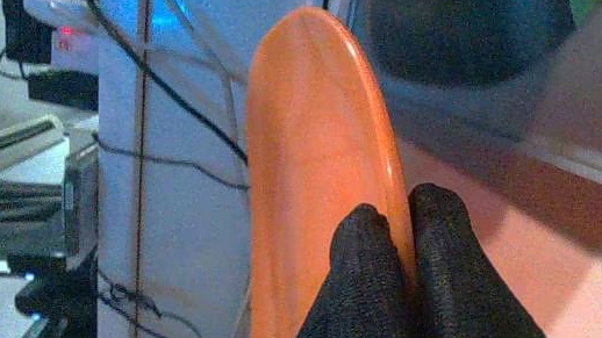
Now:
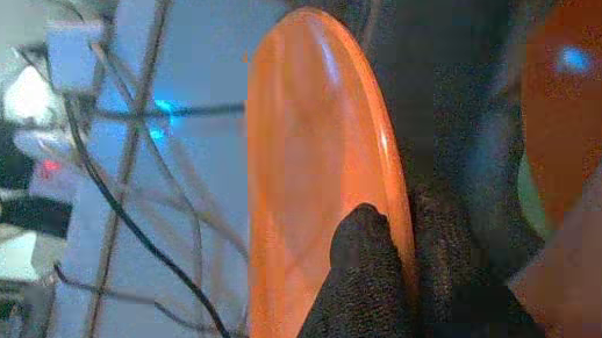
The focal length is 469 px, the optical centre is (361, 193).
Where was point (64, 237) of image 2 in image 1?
[96, 107]
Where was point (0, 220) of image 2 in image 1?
[29, 97]
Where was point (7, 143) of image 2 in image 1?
[17, 11]
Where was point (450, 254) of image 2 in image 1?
on the gripper
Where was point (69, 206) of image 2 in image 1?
[94, 75]
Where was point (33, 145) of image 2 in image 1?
[44, 9]
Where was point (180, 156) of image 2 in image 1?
[198, 9]
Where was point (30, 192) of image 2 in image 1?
[53, 64]
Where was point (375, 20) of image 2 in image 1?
out of view
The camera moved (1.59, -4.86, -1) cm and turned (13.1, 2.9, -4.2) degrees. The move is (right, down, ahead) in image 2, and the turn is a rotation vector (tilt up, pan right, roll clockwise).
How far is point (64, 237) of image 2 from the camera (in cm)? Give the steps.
In image 1: (96, 107)
Lens distortion: small
Corrected for the turn = (96, 107) rotated by (-13.1, -2.9, 4.2) degrees = (73, 194)
Shift in y = 194 − 237 = -43 px
Pixels from centre = 194 − 193 = 1 px
Depth = (focal length × move down − pixels from centre × move ahead) / shift = (469 × (-4.86) − 1 × (-1)) / (-43) = (-2279.34 − (-1)) / (-43) = -2278.34 / (-43) = 53.0 cm
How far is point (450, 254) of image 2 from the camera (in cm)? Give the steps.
In image 1: it moves with the camera, so can't triangulate
Depth by eye ≈ 7.3 cm
